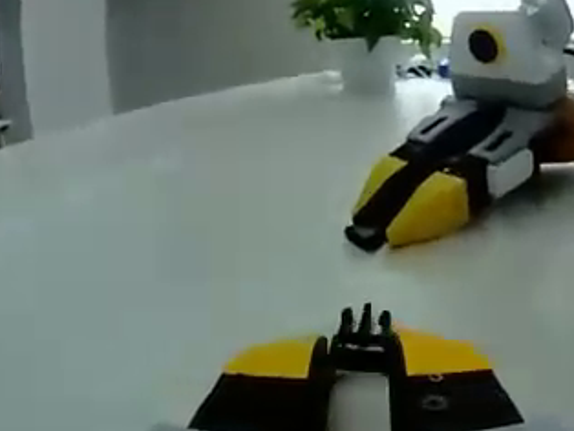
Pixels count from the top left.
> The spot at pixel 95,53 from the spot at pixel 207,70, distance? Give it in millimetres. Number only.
1315
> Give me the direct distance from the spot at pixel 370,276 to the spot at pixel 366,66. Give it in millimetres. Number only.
758
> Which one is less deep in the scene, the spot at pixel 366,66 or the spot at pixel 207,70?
spot at pixel 366,66
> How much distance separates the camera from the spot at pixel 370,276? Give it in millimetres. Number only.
177
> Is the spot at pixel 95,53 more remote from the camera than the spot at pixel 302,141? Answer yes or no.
yes
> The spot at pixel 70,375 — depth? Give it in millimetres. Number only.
128
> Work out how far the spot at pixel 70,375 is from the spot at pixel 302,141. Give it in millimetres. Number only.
353
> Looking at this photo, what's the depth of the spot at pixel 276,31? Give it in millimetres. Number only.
2407
